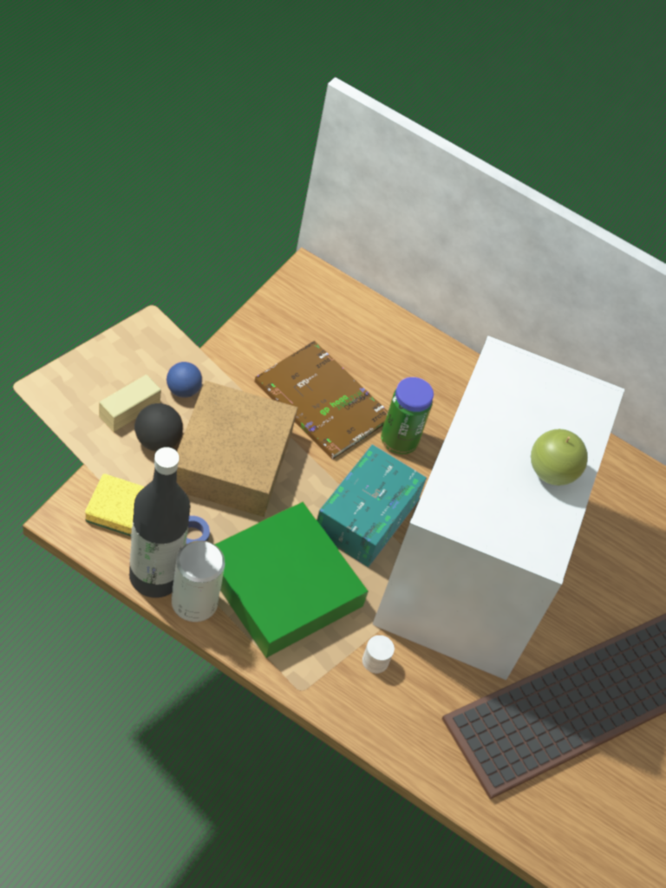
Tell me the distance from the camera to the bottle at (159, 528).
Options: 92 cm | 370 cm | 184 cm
184 cm
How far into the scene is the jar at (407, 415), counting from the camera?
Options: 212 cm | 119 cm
212 cm
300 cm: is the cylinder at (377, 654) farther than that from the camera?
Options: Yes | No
No
